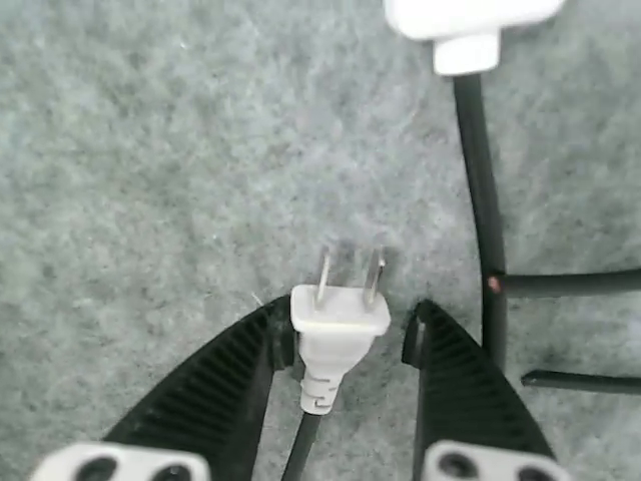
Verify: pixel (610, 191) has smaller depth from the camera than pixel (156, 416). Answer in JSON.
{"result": false}
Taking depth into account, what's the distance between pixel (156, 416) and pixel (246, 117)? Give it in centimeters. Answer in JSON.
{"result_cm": 6.7}
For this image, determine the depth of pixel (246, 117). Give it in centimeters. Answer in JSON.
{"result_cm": 10.8}
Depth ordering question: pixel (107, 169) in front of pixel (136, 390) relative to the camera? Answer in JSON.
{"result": true}
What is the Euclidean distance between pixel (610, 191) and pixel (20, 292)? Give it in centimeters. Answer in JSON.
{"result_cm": 16.0}
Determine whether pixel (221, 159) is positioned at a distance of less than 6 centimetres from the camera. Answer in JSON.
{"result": false}
